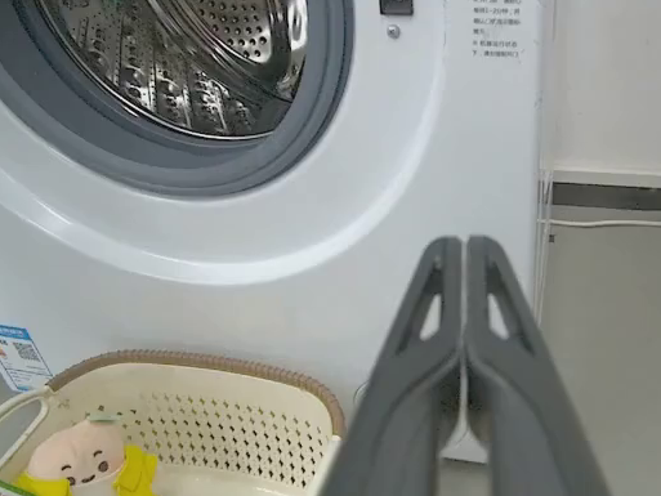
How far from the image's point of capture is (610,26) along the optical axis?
2.667ft

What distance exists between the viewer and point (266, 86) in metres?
0.538

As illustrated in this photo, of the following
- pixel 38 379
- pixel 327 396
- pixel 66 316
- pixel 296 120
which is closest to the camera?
pixel 296 120

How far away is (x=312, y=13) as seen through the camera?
16.77 inches

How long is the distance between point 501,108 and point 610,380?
45.7 centimetres

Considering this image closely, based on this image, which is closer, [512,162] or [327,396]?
[512,162]

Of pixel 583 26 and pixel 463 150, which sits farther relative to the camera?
pixel 583 26

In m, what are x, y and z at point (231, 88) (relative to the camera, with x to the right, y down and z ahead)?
(-0.083, -0.137, 0.556)

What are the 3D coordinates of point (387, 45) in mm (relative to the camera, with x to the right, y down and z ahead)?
(38, -137, 422)

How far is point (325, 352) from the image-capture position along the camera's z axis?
1.947 feet

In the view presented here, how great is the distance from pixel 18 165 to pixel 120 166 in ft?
0.347

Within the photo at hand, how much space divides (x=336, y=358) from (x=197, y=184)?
0.197m

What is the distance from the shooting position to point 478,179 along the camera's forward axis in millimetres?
433

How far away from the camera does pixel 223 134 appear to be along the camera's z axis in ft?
1.847

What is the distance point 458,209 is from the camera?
17.84 inches

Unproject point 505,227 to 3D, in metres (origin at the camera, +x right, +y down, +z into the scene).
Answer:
(0.127, -0.015, 0.448)

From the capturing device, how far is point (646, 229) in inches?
36.37

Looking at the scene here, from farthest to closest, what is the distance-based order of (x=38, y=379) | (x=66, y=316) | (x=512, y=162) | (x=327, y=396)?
(x=38, y=379) → (x=66, y=316) → (x=327, y=396) → (x=512, y=162)

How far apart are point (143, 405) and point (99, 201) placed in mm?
212

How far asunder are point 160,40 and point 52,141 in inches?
4.96

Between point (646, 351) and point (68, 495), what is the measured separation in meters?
0.626

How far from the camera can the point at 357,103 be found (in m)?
0.457

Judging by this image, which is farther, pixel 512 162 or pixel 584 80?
pixel 584 80
